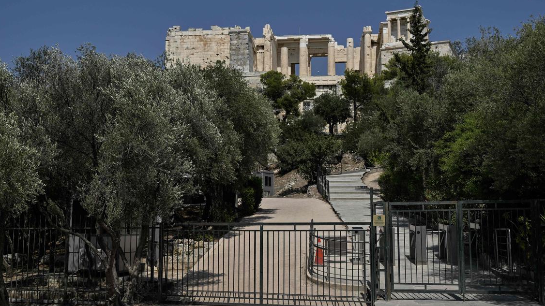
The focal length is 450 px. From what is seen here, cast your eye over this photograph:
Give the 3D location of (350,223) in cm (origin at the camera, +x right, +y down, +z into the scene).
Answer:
(132, 118, 754)

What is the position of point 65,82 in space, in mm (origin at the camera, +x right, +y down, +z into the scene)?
(-3649, -1248, 8016)

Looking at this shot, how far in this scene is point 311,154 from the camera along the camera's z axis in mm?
30940

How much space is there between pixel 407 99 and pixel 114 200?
14.3 meters

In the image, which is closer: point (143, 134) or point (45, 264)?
point (143, 134)

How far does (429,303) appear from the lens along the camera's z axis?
24.6 feet

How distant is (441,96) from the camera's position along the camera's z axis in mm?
19081

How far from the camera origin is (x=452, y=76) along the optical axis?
16624mm

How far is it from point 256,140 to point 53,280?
10343 mm

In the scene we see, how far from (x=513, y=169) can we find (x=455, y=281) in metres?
2.48

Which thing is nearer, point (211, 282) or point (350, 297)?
point (350, 297)

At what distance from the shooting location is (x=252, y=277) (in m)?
10.1

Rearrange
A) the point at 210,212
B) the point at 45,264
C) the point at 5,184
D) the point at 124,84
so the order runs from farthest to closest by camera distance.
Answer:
the point at 210,212 > the point at 45,264 > the point at 124,84 > the point at 5,184

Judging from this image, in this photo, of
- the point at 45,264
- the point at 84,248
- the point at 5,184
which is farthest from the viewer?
the point at 45,264

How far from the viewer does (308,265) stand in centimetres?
1011

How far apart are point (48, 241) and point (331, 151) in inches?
793

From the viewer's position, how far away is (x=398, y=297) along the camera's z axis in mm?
7914

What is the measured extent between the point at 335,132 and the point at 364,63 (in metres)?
23.5

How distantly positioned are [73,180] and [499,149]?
8141 millimetres

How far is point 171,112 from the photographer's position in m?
8.02

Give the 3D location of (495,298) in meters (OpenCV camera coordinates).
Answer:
(3.90, 2.53, 7.73)

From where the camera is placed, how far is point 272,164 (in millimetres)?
41483

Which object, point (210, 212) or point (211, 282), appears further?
point (210, 212)
